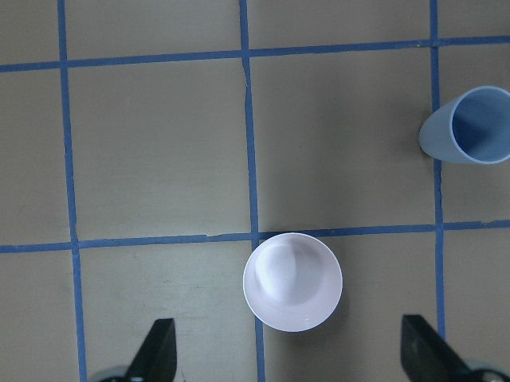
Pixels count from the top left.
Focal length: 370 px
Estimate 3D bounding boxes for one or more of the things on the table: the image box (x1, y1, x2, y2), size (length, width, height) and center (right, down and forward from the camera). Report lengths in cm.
white bowl: [243, 233, 343, 332]; [11.9, 11.3, 4.0]; [4.7, 11.3, 46.9] cm

